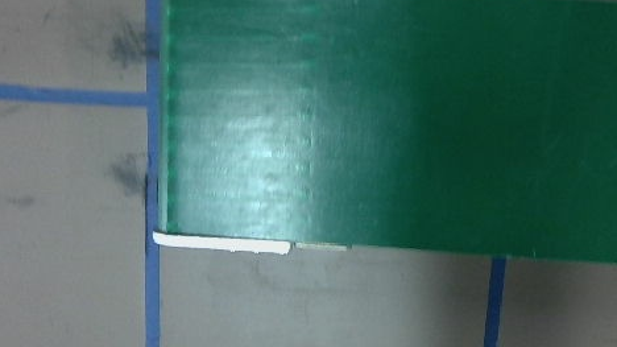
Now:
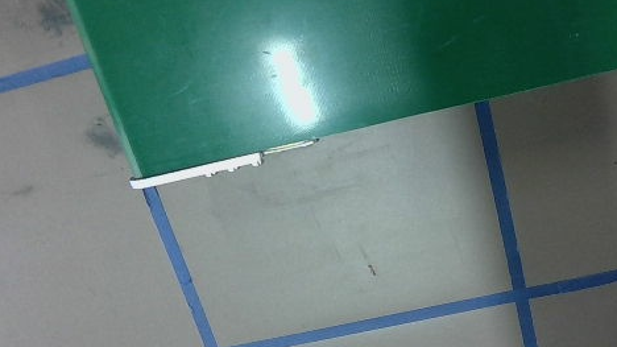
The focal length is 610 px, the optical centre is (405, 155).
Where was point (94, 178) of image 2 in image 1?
[101, 211]
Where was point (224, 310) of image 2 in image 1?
out of view
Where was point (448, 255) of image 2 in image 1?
out of view
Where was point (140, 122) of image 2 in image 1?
[186, 182]
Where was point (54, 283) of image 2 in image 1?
[16, 301]
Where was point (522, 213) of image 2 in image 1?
out of view
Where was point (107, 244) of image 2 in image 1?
[87, 278]
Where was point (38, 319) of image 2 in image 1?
out of view
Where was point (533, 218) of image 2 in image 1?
out of view
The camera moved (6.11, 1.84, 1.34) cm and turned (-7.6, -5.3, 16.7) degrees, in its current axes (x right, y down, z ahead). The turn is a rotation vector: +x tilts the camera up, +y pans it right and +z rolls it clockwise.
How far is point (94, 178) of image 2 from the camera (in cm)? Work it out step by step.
Match in image 1: (101, 211)
Lens distortion: small
Without the rotation = (101, 211) rotated by (7.6, 5.3, -16.7) degrees = (187, 203)
Shift in x = 187 − 94 = 93 px
Pixels from centre = 187 − 405 = -218 px
Depth = (focal length × move right − pixels from centre × move ahead) ÷ shift = (610 × 6.11 − (-218) × 1.34) ÷ 93 = (3727.1 − (-292.12)) ÷ 93 = 4019.22 ÷ 93 = 43.2 cm
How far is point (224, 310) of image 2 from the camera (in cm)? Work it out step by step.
Match in image 1: out of view, so can't triangulate
Estimated depth ≈ 46.4 cm
